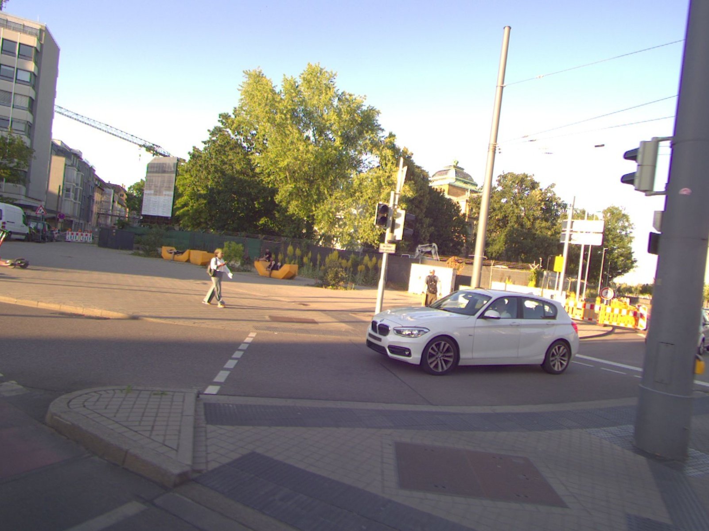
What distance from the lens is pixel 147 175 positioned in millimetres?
49250

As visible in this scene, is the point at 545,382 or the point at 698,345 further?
the point at 545,382

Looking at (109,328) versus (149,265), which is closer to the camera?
(109,328)

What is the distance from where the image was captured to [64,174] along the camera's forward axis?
3233 inches

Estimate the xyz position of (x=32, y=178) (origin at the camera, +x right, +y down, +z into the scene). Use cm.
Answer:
(-4550, -1175, 6565)

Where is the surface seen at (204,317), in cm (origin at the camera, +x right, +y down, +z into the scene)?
(-361, 122, 1078)

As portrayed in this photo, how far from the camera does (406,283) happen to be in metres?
30.2

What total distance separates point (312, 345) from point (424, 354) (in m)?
2.78

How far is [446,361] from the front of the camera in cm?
691

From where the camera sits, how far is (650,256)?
4622 millimetres

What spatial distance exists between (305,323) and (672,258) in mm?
9065

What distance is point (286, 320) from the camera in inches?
479

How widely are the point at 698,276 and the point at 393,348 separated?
4240 millimetres

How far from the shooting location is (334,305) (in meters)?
17.4

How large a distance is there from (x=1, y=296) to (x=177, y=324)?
4.56 m

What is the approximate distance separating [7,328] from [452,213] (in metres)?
62.8

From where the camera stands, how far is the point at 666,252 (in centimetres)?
438

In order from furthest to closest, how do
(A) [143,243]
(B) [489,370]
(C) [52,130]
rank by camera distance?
(C) [52,130] → (A) [143,243] → (B) [489,370]

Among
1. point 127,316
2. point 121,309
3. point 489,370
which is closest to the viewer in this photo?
point 489,370

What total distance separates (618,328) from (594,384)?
61.0ft

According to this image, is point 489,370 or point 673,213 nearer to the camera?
point 673,213

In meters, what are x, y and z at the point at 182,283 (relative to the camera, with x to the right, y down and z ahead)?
(-7.34, 0.76, 19.32)

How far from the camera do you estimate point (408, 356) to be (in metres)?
6.97
